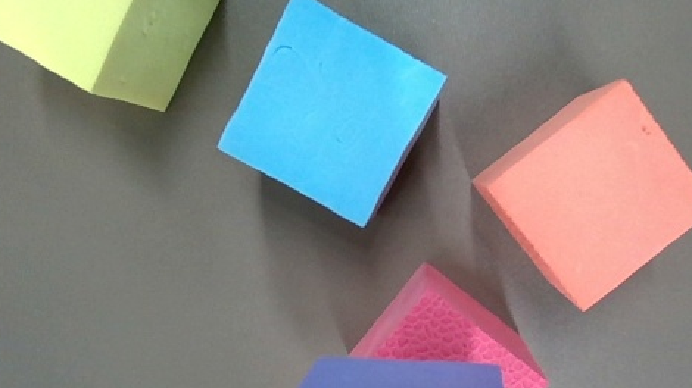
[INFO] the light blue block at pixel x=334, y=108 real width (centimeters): 5.8
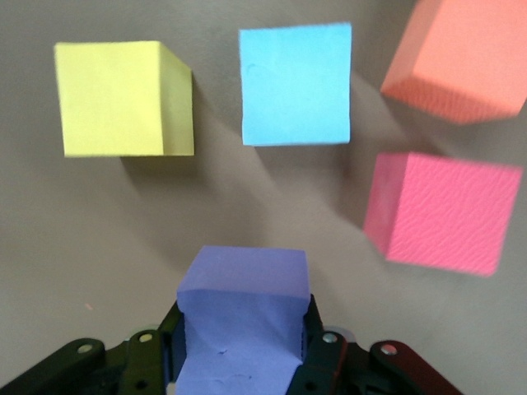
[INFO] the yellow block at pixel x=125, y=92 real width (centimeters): 8.0
